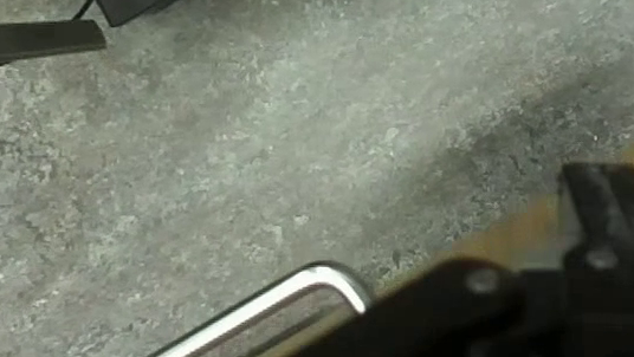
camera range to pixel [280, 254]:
1.08 meters
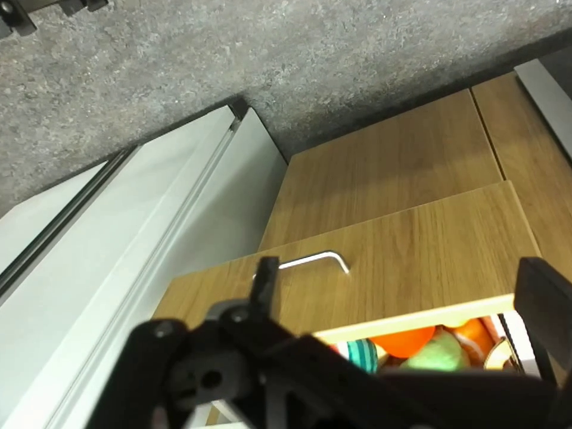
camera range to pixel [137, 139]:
1.33 meters
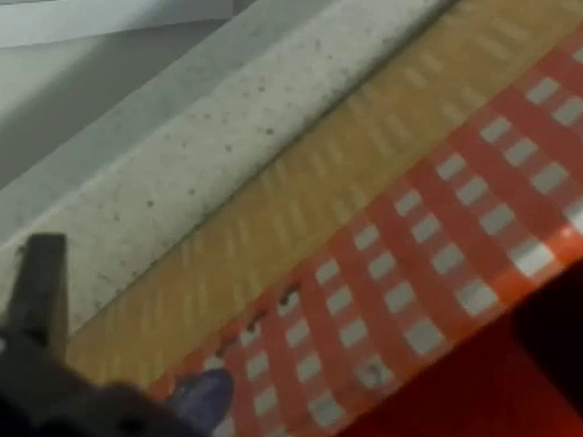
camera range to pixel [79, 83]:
0.37 meters
